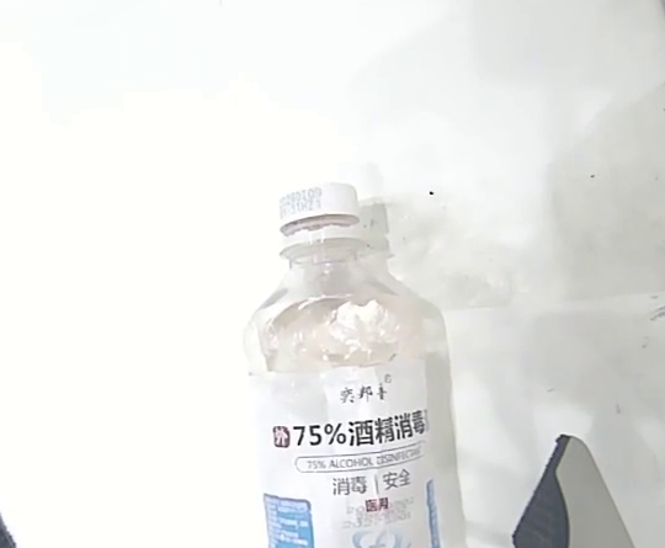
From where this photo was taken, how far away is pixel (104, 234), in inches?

Depth: 11.2 inches.

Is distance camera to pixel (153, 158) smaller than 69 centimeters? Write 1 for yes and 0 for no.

1

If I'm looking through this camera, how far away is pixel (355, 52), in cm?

About 25.9 centimeters from the camera.

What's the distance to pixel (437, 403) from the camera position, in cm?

23.2 centimeters from the camera.

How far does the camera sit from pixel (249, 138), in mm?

Somewhere near 268 millimeters.

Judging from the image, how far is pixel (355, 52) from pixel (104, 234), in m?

~0.137 meters

